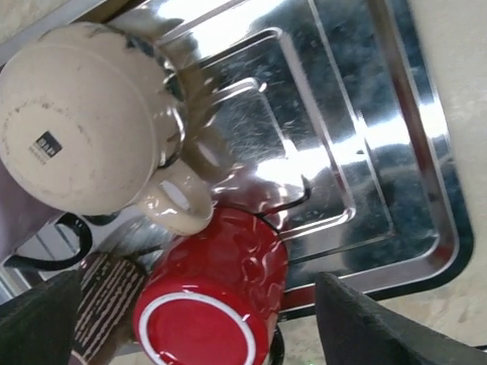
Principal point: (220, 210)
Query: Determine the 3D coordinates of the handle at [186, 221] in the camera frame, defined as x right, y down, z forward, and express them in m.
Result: (-0.020, 0.006, 0.246)
